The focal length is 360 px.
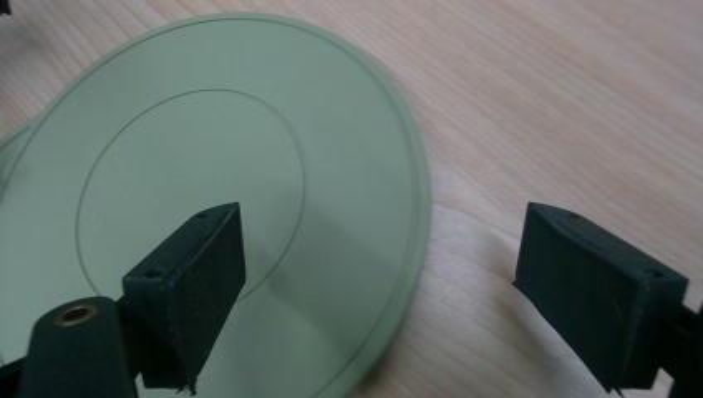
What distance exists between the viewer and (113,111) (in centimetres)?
14.7

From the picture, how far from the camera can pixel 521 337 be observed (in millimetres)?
110

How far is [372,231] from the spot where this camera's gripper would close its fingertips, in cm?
0.8

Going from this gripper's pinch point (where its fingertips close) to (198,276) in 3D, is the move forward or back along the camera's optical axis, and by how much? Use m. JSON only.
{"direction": "back", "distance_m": 0.044}

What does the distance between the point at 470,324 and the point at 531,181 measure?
0.053 m

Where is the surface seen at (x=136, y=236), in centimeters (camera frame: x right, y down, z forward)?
(-7.2, 1.3, 12.1)

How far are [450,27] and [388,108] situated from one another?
0.162 ft

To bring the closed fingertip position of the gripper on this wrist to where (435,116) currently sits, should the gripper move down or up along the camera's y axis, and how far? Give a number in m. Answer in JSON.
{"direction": "up", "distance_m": 0.038}

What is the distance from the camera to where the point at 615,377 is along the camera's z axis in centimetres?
6.5

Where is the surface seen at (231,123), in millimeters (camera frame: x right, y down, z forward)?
(-46, -29, 138)

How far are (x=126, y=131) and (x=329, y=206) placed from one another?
0.090 metres

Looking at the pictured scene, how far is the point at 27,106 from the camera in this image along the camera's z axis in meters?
0.166

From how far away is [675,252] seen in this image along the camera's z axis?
4.40 inches

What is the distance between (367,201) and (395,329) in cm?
4.2

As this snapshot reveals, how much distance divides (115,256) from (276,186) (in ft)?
0.187

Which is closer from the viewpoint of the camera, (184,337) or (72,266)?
(184,337)

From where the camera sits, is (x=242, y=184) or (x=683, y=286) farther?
(x=242, y=184)

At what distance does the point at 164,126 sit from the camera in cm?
14.2

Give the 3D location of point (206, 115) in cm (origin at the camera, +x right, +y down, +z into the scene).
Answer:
(-5.7, -3.3, 14.1)

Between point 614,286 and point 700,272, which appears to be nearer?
point 614,286

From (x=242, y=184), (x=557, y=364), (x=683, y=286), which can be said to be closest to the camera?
(x=683, y=286)

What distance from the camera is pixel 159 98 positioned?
14.6 cm

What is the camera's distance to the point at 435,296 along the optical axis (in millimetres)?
117

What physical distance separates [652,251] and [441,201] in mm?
66

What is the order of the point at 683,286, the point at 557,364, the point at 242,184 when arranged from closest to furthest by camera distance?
the point at 683,286 < the point at 557,364 < the point at 242,184

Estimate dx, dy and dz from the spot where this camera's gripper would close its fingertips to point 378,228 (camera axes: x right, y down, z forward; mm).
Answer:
(0, 3, 7)

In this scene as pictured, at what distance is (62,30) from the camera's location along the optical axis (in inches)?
7.07
